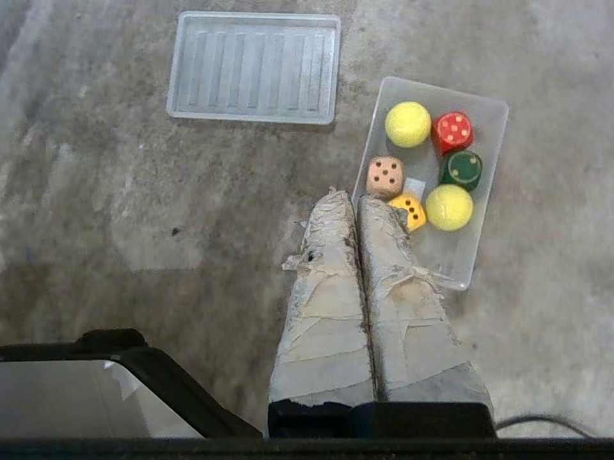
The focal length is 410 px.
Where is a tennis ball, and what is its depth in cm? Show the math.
Location: (407, 119)
Edge pixels: (408, 101), (408, 147)
Apparent size = 147 − 101 = 46 px
Physical size ≈ 6.5 cm
Depth = focal length × physical size / apparent size = 410 × 6.5 / 46 = 57.9 cm
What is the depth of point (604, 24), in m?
0.65
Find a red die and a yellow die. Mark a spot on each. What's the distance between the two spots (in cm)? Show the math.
Red die: pixel (452, 133), depth ≈ 58.6 cm
Yellow die: pixel (407, 202), depth ≈ 58.2 cm
Offset in the image plane ≈ 12.0 cm
Depth offset = 58.6 − 58.2 = 0.4 cm
Total distance = √(offset in the image plane² + depth offset²) = √(12.0² + 0.4²) = 12.0 cm
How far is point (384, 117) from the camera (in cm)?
64.3
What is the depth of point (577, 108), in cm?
63.3
